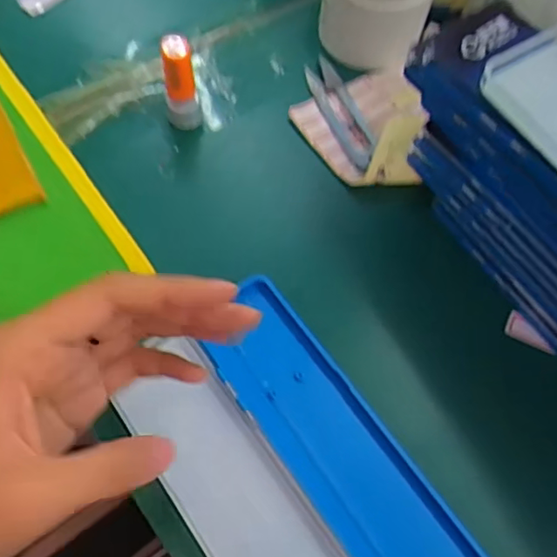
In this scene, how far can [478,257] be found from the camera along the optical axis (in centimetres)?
34.9

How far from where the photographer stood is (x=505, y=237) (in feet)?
1.045

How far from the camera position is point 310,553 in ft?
0.908

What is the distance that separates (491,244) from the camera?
1.095 feet

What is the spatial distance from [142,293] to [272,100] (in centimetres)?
23.8

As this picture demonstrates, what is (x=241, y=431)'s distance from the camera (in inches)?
11.79

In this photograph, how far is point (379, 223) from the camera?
0.372 meters

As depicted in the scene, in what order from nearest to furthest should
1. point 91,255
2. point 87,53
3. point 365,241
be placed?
point 91,255, point 365,241, point 87,53

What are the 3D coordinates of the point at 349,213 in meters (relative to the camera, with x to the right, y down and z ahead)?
(0.046, -0.042, 0.378)

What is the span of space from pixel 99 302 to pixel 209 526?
0.446 ft

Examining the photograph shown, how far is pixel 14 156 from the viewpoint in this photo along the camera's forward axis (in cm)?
34.2

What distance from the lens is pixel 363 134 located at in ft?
1.293

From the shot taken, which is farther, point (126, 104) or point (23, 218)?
point (126, 104)

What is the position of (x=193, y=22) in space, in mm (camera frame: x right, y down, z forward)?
(-64, -195, 448)

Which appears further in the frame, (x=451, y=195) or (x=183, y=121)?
(x=183, y=121)

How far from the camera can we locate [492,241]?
1.085 feet

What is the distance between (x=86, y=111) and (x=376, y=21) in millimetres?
210

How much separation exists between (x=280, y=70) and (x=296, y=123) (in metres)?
0.048

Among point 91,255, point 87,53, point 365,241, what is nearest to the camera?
point 91,255

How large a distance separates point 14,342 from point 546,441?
0.302 m

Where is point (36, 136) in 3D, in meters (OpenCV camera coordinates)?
(-0.148, -0.087, 0.359)

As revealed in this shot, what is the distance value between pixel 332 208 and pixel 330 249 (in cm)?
2.7

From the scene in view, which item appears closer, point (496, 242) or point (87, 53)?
point (496, 242)
